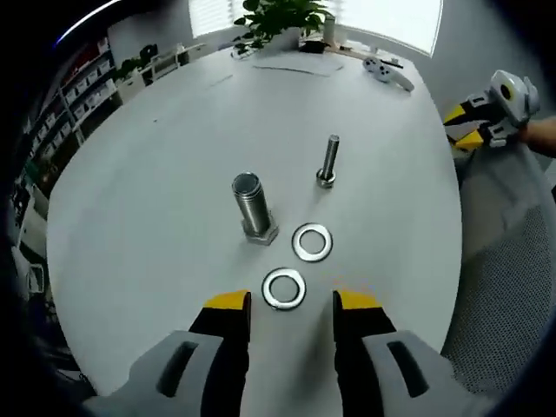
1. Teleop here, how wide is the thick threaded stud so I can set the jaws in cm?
1.8 centimetres
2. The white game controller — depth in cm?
36.8 centimetres
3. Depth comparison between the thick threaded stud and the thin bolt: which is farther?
The thin bolt
